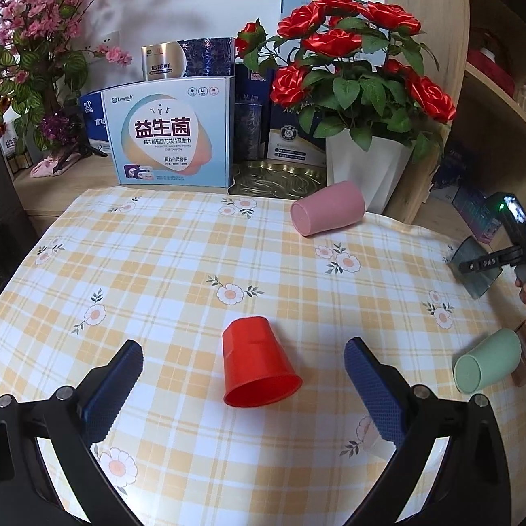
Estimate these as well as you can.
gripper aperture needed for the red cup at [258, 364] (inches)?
2.1 in
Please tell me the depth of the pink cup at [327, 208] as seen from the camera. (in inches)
13.4 in
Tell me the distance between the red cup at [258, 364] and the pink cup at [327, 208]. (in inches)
10.0 in
